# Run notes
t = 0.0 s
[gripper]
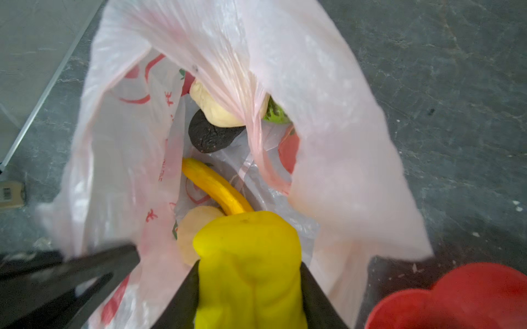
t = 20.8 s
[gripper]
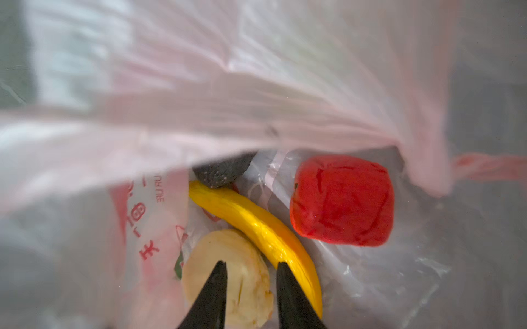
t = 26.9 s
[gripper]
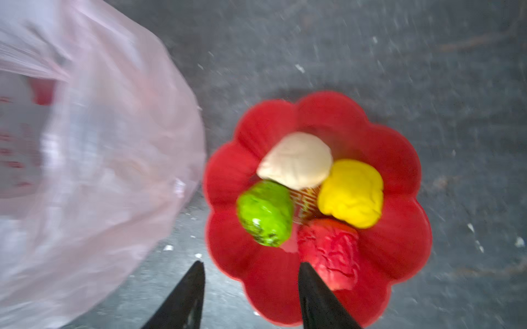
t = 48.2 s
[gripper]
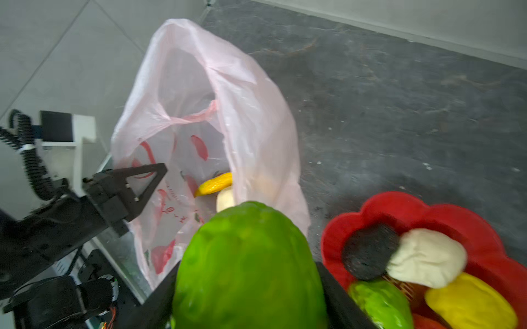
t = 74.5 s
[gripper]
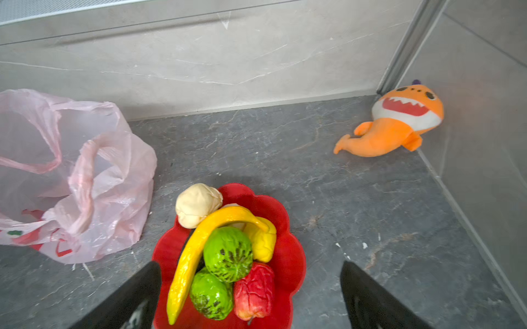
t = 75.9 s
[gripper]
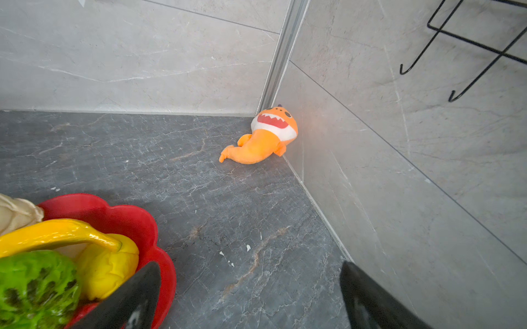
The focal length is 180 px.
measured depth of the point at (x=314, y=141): 489 mm
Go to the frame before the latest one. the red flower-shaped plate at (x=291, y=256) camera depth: 310 mm
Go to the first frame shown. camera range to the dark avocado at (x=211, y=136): 221 mm
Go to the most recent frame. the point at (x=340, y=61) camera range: 406 mm
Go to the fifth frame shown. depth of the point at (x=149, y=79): 506 mm
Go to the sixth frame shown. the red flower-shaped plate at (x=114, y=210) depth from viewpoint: 261 mm
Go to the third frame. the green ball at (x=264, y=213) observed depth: 199 mm
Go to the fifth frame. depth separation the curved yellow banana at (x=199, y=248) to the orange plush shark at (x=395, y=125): 108 mm
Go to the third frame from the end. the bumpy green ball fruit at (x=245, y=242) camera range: 71 mm
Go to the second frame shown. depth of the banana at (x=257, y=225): 165 mm
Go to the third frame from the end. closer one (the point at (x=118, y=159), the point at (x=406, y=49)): The point at (x=118, y=159)
